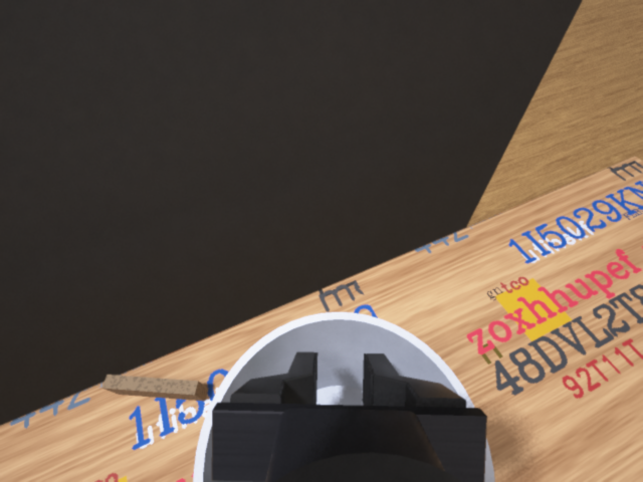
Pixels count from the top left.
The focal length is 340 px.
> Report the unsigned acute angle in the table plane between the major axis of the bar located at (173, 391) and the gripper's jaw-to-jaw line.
about 3 degrees
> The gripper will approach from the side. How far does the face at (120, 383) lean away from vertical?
about 90 degrees
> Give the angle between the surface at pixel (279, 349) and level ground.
about 83 degrees
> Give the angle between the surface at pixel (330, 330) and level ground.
about 83 degrees
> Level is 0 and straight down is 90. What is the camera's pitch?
about 55 degrees
